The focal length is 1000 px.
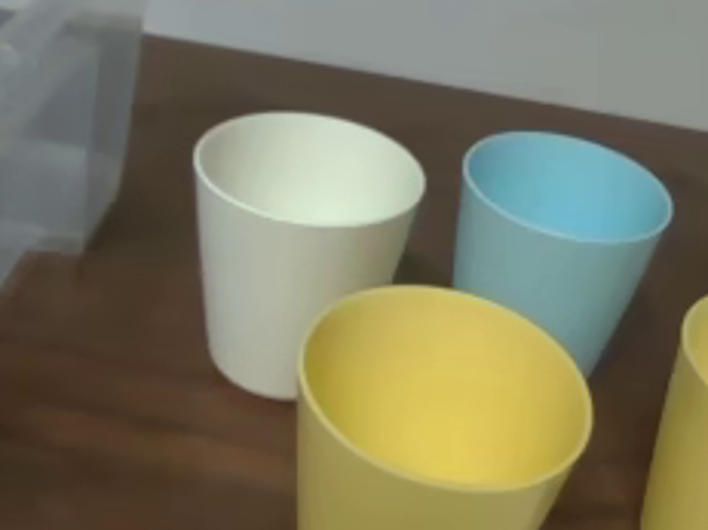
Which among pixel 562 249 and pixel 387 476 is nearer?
pixel 387 476

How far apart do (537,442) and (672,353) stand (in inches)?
6.44

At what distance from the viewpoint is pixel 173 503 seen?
1.040ft

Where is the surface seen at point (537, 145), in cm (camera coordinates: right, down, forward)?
(7.0, -4.6, 37.4)

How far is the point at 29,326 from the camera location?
377 millimetres

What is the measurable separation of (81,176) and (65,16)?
4.60 inches

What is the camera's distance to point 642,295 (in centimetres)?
45.0

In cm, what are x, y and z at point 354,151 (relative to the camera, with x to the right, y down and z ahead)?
(0.1, -4.2, 36.3)

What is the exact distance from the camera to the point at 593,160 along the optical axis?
14.81 inches

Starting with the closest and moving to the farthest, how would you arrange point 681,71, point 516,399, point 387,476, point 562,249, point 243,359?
point 387,476
point 516,399
point 562,249
point 243,359
point 681,71

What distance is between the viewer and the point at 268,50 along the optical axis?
2.000ft

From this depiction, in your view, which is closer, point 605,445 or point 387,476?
point 387,476

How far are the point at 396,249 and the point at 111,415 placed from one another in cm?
11.2

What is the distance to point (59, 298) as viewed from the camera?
0.393m

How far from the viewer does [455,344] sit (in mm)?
288

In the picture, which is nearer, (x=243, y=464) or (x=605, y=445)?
(x=243, y=464)

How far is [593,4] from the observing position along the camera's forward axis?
573 millimetres

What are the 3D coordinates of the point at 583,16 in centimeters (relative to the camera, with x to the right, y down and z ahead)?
(13.7, -14.8, 57.8)

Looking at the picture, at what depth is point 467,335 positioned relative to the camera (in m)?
0.286

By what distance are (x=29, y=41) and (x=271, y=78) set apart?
1.095 feet

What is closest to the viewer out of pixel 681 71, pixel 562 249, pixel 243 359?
pixel 562 249

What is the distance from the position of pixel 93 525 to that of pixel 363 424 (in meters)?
0.087

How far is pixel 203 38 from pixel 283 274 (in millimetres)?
328
